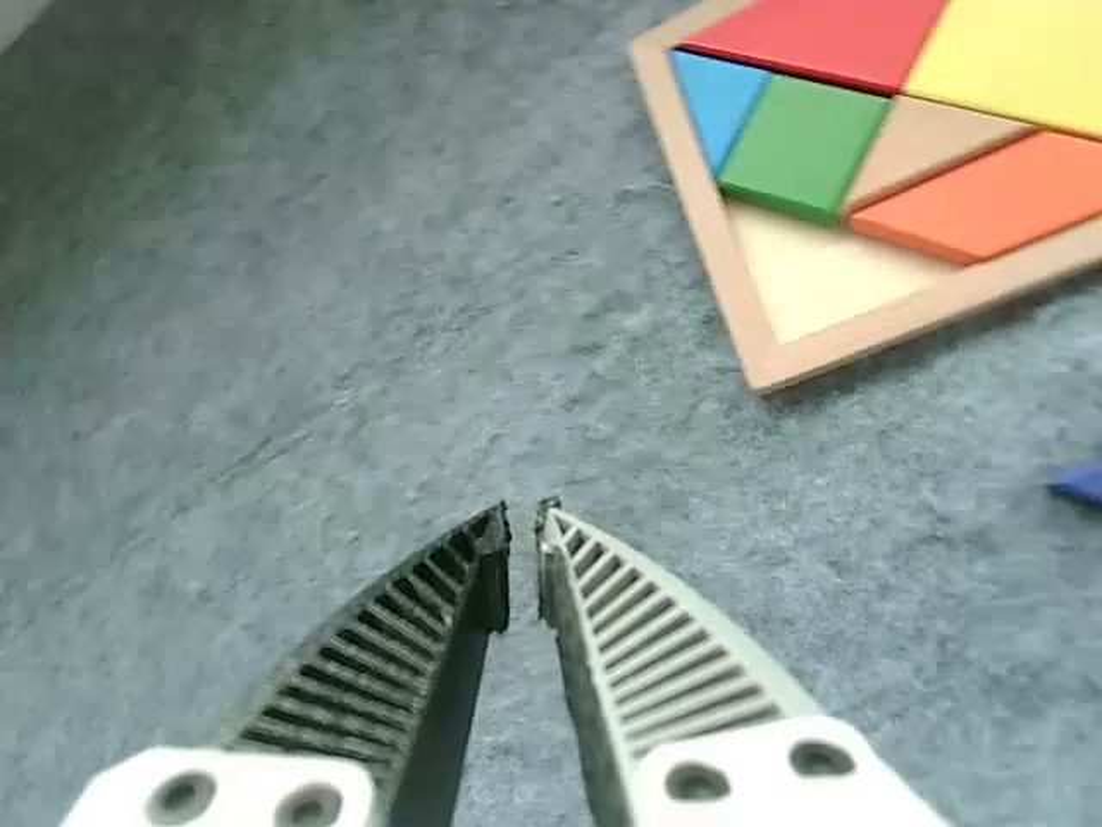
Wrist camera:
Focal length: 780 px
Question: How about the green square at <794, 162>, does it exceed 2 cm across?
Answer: yes

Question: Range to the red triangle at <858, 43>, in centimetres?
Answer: around 21.4 cm

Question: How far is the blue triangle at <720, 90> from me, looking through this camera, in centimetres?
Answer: around 22.8 cm

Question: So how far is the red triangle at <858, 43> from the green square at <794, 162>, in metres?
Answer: around 0.036 m

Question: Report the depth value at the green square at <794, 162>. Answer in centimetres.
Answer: around 21.5 cm

